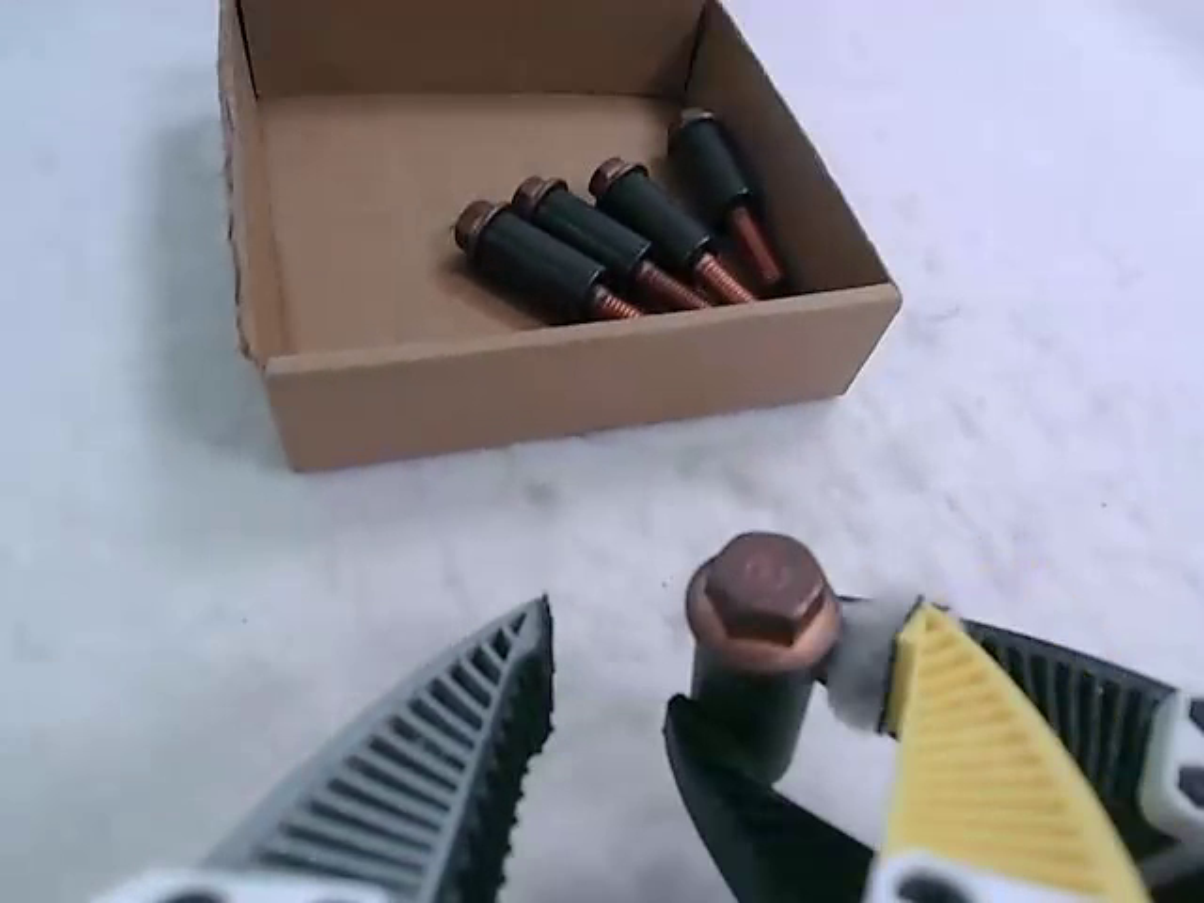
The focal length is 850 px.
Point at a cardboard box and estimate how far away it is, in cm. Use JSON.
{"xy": [379, 113], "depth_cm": 27.8}
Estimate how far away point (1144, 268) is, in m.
0.304
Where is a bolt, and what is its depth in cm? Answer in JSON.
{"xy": [629, 196], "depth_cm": 25.1}
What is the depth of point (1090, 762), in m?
0.117
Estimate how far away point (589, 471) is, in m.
0.216
